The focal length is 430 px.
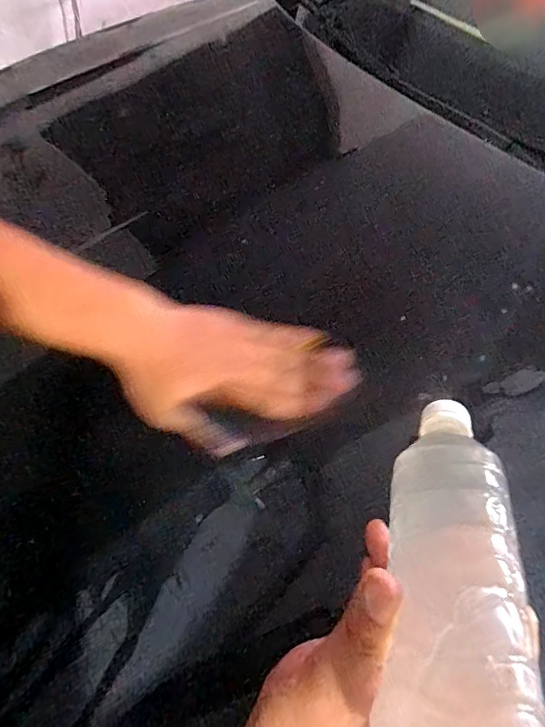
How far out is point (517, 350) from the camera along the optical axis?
339 mm

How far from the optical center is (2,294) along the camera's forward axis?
1.021 ft

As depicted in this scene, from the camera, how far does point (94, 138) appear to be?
2.243 ft

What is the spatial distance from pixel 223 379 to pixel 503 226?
31.9 cm

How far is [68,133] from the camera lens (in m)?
0.681

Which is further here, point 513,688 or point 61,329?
point 61,329

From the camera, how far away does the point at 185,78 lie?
25.61 inches

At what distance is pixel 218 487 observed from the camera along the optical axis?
335 millimetres

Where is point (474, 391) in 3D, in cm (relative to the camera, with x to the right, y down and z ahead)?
(16.2, 1.9, 32.9)

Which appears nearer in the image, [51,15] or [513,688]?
[513,688]

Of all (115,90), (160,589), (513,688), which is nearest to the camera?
(513,688)

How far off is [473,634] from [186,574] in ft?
0.683

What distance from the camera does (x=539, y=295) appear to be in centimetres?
35.4

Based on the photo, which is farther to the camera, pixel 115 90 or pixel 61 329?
pixel 115 90

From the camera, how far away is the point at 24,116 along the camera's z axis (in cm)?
66.6

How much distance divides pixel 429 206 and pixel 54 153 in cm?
59.7

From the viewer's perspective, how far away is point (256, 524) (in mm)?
324

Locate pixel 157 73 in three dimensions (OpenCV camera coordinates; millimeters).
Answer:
(-177, -461, 652)

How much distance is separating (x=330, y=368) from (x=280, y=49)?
596 millimetres

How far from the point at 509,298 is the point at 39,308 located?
0.376 metres

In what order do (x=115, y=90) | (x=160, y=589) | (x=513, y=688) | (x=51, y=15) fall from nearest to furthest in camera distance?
1. (x=513, y=688)
2. (x=160, y=589)
3. (x=115, y=90)
4. (x=51, y=15)

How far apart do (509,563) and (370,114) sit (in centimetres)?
67.4

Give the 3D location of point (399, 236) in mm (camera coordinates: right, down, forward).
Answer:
(152, -155, 479)
